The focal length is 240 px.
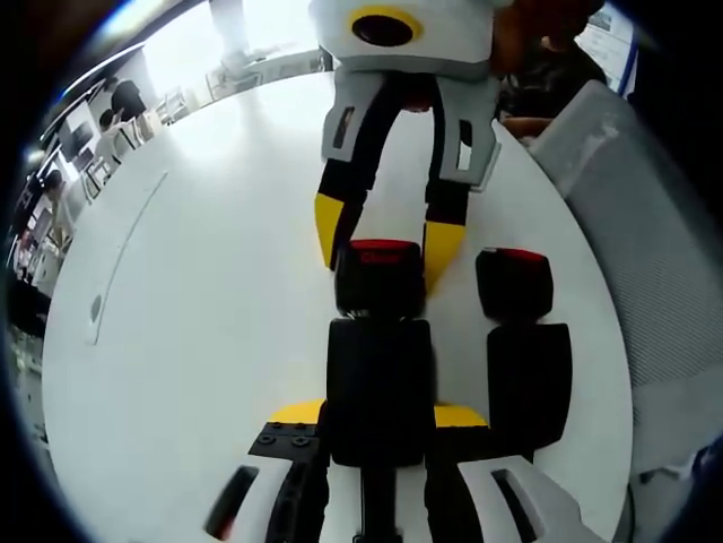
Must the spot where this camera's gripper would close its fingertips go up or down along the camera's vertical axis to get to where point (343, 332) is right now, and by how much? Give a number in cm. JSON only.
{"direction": "up", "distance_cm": 3.9}

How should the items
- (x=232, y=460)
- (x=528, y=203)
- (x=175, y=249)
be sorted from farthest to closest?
(x=528, y=203), (x=175, y=249), (x=232, y=460)

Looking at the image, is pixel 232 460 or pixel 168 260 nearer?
pixel 232 460

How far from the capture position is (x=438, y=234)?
120 millimetres

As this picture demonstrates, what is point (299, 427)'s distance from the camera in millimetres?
83

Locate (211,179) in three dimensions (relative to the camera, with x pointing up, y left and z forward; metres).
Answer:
(0.132, 0.193, 0.216)

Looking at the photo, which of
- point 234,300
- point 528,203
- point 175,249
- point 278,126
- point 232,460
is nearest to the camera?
point 232,460

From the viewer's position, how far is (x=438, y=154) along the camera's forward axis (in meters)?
0.106

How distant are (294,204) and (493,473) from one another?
0.214 m

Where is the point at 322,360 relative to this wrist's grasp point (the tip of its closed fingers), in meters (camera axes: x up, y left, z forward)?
(0.018, 0.033, 0.017)

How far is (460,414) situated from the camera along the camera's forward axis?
0.088 metres

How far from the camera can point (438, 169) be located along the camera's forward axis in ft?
0.354

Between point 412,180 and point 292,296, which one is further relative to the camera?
point 412,180

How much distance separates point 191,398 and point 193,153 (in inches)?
14.55

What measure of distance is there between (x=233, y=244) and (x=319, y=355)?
0.118 meters

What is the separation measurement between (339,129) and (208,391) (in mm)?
185

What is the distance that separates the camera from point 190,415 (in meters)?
0.111

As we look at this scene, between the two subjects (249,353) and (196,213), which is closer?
(249,353)

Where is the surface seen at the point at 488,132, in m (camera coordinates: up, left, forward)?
(0.078, -0.058, 0.090)

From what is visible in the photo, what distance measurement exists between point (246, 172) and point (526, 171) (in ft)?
1.079

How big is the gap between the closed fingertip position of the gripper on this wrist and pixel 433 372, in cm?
3.6

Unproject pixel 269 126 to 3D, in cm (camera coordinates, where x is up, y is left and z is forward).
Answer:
(24.2, 15.3, 27.0)

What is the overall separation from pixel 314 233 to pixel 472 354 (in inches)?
5.45

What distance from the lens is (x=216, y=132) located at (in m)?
0.286

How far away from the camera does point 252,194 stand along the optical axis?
0.197 metres

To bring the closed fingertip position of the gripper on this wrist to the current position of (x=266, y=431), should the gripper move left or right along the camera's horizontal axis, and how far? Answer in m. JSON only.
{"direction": "left", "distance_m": 0.046}

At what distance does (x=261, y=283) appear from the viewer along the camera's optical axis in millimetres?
154
